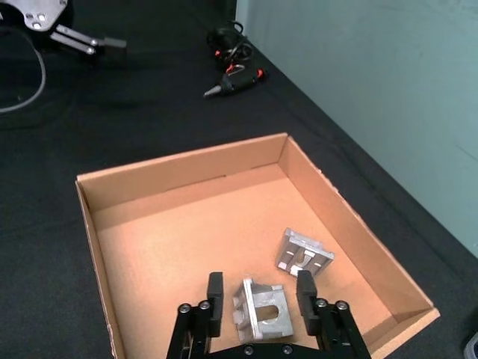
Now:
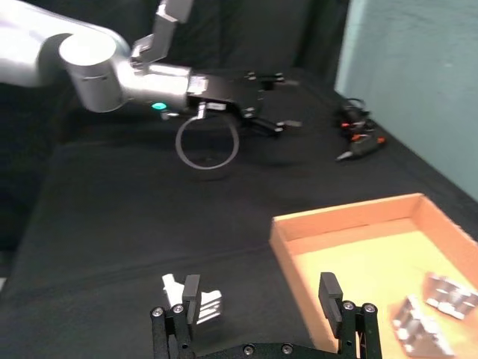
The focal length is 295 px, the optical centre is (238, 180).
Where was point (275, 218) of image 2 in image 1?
[79, 177]
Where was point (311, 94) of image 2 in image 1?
[190, 18]
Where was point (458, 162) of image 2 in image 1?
[350, 101]
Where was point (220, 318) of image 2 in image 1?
out of view
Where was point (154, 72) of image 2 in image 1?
out of view
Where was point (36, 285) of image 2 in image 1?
out of view
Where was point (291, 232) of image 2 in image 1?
[113, 195]
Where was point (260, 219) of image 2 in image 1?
hidden
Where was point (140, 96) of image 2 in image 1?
out of view
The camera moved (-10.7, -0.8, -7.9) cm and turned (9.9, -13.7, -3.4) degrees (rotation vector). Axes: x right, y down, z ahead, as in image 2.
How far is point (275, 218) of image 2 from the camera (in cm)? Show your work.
Same point in image 1: (79, 177)
Lens distortion: small
With the camera's turn undone = (79, 177) rotated by (-9.9, 13.7, 3.4) degrees = (159, 220)
Shift in x = 159 - 275 = -116 px
Pixels from centre = 159 - 238 = -79 px
Depth = (focal length * move right - pixels from centre * move ahead) / shift = (295 * (-10.7) - (-79) * (-7.9)) / (-116) = (-3156.5 - 624.1) / (-116) = -3780.6 / (-116) = 32.6 cm
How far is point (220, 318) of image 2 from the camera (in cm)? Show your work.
Same point in image 1: out of view, so can't triangulate
Depth: about 27.0 cm
